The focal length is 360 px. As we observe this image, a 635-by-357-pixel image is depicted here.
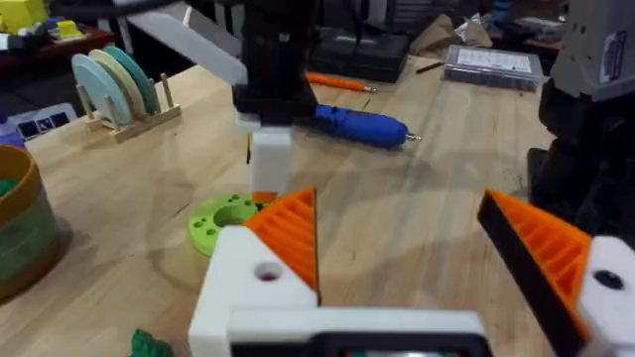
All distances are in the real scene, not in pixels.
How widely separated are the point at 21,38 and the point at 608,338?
1.621 metres

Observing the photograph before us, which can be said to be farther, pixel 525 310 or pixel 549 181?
pixel 549 181

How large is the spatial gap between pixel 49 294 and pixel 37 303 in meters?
0.012

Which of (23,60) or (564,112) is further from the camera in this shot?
(23,60)

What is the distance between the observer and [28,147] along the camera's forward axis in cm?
54.2

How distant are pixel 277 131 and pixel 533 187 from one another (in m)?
0.341

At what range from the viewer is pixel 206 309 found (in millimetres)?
117

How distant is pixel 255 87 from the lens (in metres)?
0.303

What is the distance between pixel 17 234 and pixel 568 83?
1.729ft

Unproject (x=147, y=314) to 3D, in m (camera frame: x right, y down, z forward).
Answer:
(-0.147, 0.117, 0.318)

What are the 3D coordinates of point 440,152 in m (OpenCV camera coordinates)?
(0.191, -0.046, 0.550)

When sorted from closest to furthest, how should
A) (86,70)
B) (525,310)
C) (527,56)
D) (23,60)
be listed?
(525,310), (86,70), (527,56), (23,60)

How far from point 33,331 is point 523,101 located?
2.676ft

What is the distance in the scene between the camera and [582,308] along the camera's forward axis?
0.135 meters

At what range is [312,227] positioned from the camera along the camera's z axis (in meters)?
0.164

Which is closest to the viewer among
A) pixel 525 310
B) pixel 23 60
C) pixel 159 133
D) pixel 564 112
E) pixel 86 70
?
pixel 525 310

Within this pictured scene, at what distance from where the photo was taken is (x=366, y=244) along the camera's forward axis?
39.1 centimetres

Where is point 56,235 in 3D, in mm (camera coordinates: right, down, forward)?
(-262, 54, 365)

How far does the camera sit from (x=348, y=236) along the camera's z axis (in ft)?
1.314

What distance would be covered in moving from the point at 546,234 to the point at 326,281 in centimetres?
22.0

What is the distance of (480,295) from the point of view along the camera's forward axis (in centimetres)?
34.2

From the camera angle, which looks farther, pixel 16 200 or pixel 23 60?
pixel 23 60

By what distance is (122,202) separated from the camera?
441mm
